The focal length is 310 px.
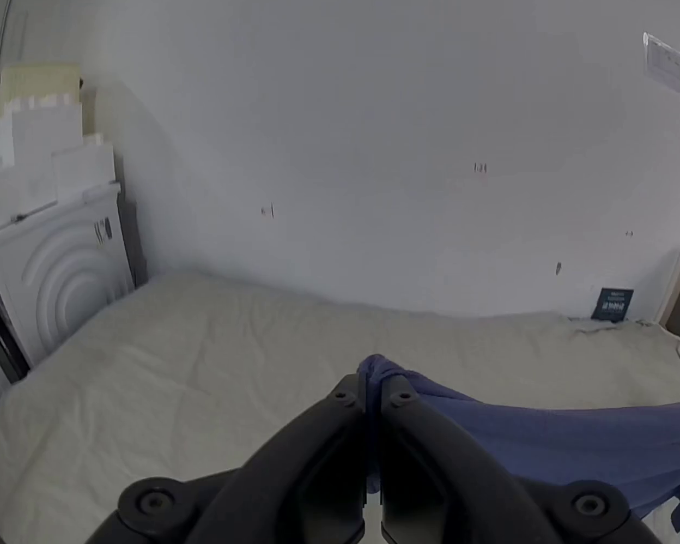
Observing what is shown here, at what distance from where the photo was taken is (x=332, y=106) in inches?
31.68

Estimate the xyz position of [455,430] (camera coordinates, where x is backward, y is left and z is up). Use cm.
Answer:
(-7.3, -3.0, -4.4)

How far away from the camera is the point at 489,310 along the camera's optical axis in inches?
38.13

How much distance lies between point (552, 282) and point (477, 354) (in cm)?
41.1

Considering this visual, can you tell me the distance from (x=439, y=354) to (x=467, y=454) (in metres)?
0.766

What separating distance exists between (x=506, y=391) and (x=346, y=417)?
71.5cm

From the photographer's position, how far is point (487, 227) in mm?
855

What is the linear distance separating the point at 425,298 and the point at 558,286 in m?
0.474

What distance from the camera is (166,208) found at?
107.6 centimetres

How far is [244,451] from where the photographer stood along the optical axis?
0.505 meters

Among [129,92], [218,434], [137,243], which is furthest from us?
[137,243]

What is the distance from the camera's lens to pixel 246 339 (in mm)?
802

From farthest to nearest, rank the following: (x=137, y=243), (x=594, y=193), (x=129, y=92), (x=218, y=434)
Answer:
(x=137, y=243) > (x=129, y=92) > (x=594, y=193) > (x=218, y=434)

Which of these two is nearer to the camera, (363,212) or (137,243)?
(363,212)

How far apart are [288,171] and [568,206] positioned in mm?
889

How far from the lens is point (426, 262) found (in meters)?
0.945

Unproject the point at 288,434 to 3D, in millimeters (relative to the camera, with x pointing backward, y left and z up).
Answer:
(-75, 14, -43)

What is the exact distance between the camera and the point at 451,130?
0.762 m

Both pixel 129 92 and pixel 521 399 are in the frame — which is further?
pixel 129 92

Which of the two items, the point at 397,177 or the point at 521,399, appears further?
the point at 397,177

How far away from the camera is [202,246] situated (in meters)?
1.106

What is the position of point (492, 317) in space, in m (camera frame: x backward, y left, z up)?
(-0.927, -0.494, -0.158)

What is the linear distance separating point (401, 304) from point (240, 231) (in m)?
0.610
